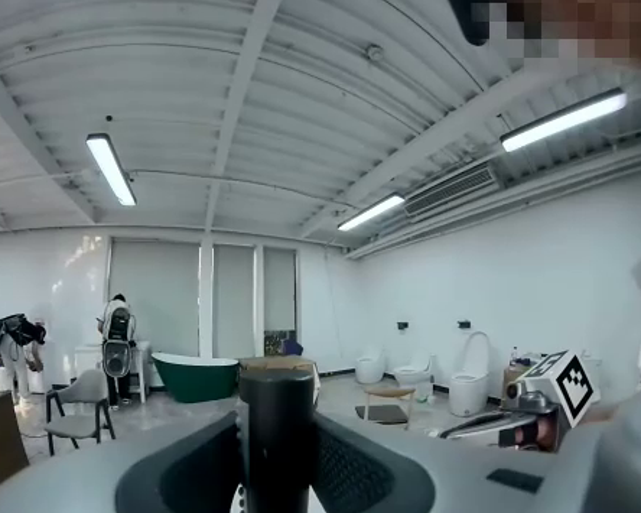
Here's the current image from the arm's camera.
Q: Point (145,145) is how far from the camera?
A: It's roughly 1.71m from the lens.
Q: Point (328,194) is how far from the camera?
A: It's roughly 3.20m from the lens.
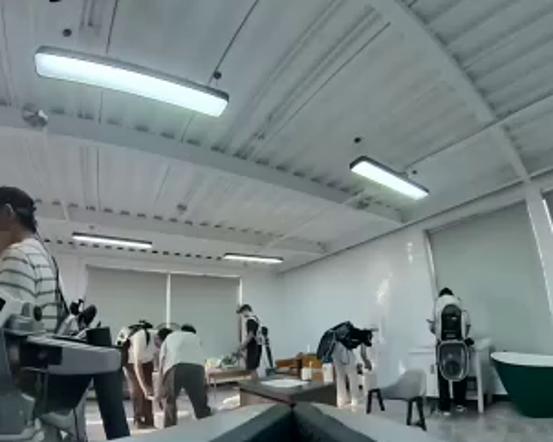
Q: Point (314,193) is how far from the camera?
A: It's roughly 3.29m from the lens.
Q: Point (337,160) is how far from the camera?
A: It's roughly 3.00m from the lens.
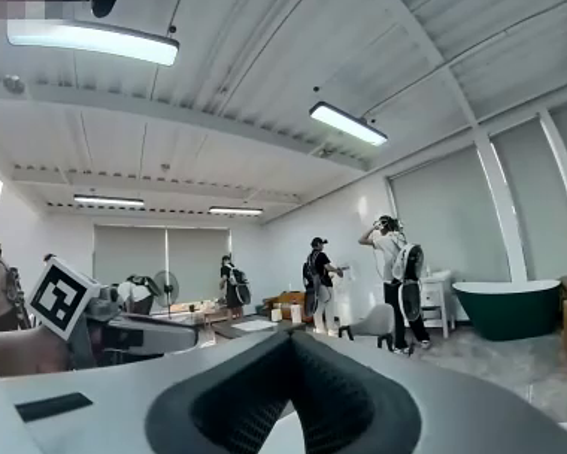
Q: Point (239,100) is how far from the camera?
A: It's roughly 2.15m from the lens.
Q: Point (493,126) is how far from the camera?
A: It's roughly 2.25m from the lens.
